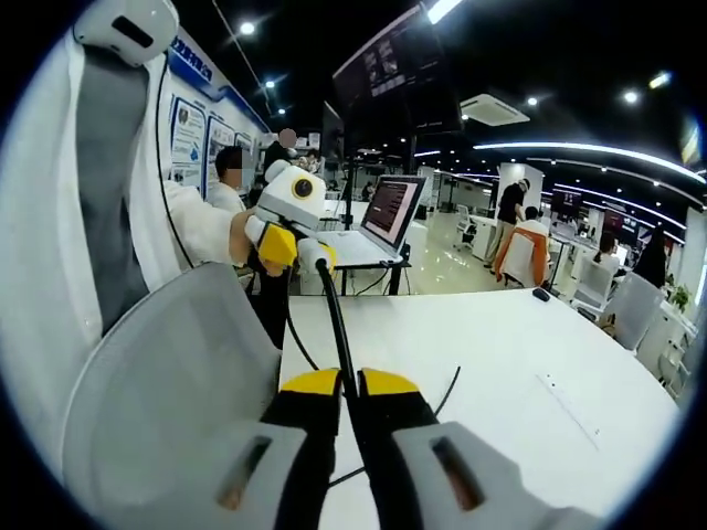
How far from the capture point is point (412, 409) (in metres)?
0.070

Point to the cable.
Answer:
[337,322]

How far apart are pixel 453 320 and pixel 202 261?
640mm

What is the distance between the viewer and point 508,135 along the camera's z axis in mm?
3296

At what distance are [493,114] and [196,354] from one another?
3.883 m

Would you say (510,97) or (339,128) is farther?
(510,97)

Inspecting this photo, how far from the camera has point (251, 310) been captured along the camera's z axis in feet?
1.357

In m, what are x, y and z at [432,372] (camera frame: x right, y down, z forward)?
(0.167, 0.226, 0.432)

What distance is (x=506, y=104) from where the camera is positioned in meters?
1.952

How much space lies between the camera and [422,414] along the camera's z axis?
0.066 meters

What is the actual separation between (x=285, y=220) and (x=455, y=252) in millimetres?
4297

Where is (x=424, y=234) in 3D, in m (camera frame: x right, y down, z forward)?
(0.687, -0.293, 2.144)

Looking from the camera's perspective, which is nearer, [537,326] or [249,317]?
[249,317]

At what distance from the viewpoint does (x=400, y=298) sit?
29.19 inches

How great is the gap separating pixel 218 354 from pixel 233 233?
0.181 meters

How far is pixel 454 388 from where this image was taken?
38.6 centimetres

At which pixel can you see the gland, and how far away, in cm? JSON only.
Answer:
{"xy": [312, 252], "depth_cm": 16.2}

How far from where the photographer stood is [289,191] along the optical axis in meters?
0.257
